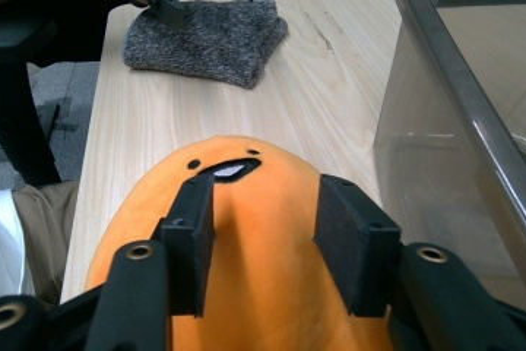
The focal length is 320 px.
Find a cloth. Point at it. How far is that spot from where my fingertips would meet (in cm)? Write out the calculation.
Where the fingertips would meet: pixel (260, 194), depth ≈ 11.2 cm
Cloth: pixel (208, 37), depth ≈ 32.1 cm
Ahead = object depth − fingertip depth = 32.1 − 11.2 = 20.9 cm
Right of the fingertips ≈ -3.6 cm
Down from the fingertips ≈ -14.6 cm
Distance = √(ahead² + right² + down²) = √(20.9² + (-3.6)² + (-14.6)²) = 25.7 cm
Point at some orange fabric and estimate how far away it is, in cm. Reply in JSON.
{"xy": [269, 242], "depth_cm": 9.8}
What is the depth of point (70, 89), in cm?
151.1
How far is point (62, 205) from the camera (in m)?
0.35
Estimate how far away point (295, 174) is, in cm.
13.2
